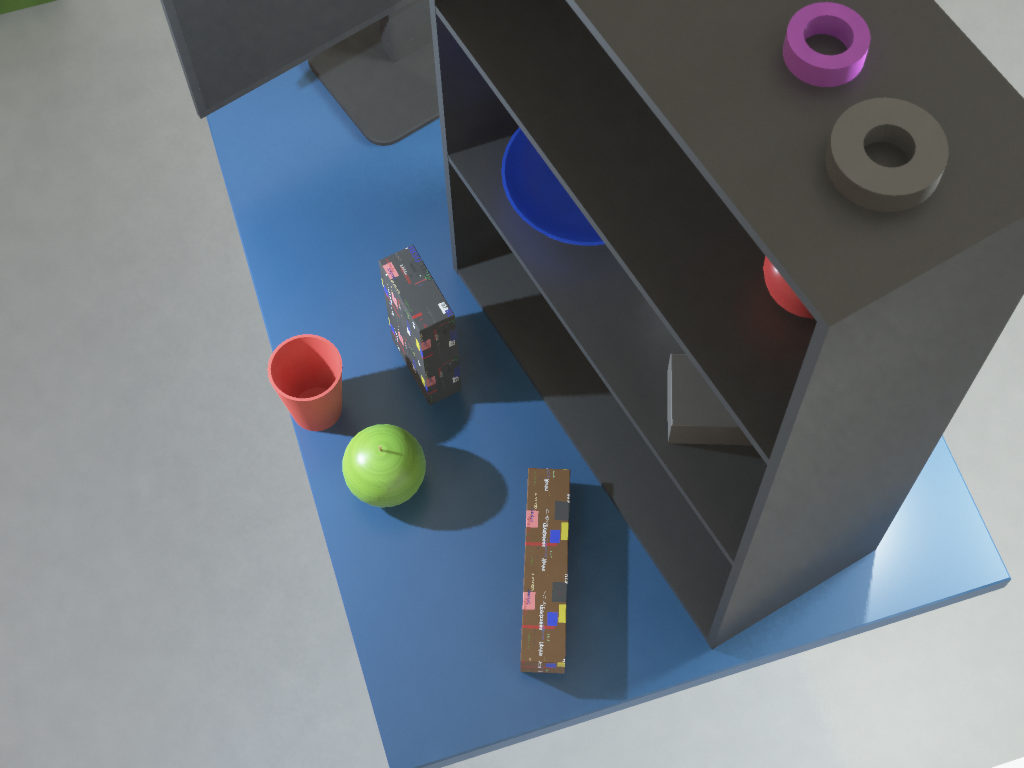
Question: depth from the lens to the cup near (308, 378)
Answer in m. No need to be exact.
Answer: 1.7

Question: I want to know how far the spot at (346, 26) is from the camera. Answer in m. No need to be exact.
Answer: 1.7

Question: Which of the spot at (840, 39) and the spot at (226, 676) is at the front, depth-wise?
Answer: spot at (840, 39)

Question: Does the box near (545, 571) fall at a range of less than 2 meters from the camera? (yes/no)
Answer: yes

